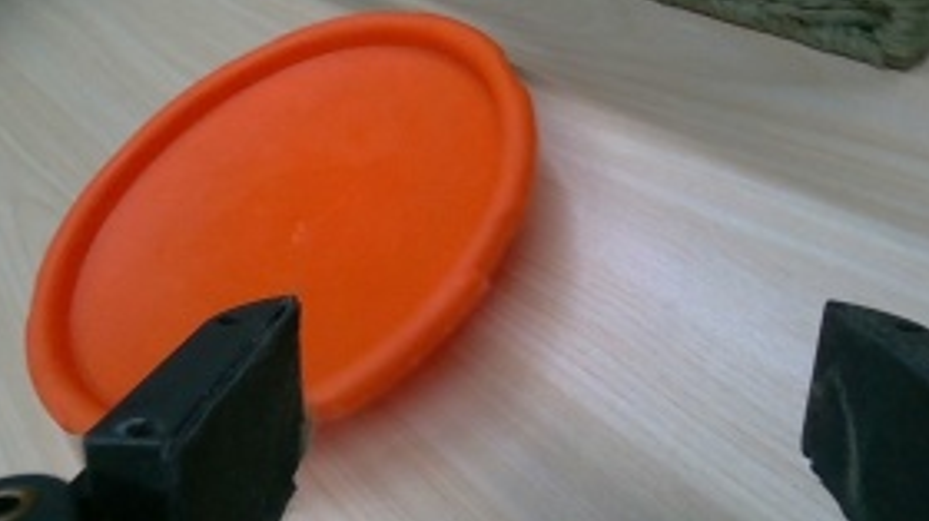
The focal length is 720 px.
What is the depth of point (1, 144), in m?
0.31
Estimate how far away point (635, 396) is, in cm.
15.4
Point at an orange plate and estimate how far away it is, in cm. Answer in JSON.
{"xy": [320, 180], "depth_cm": 21.8}
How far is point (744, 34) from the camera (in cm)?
19.9
